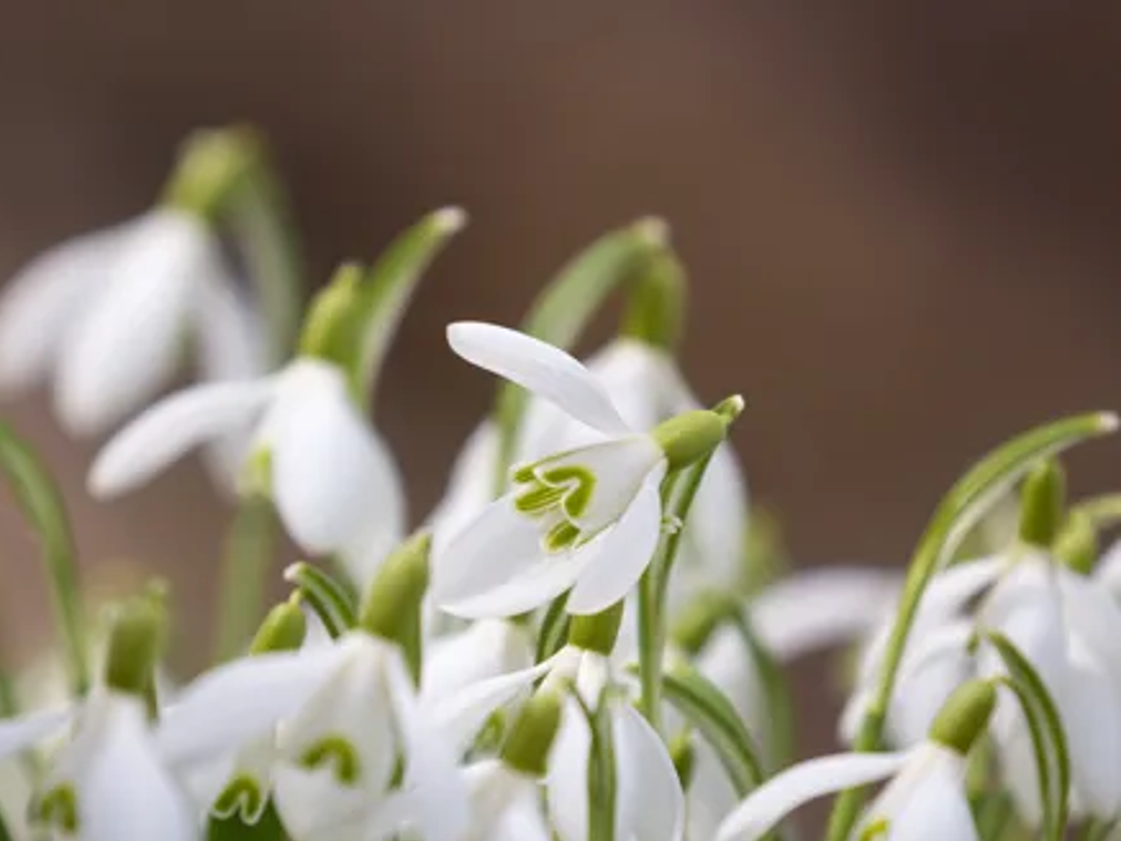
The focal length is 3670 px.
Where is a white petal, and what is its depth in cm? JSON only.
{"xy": [137, 819], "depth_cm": 30.9}
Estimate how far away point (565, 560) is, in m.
0.328
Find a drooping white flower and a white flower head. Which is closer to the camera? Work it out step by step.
Drooping white flower: pixel (296, 449), depth ≈ 39.5 cm
White flower head: pixel (557, 496), depth ≈ 33.0 cm
Depths: 33.0 < 39.5
Closer to the camera: white flower head
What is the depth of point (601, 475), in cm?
32.4
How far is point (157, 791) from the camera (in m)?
0.311
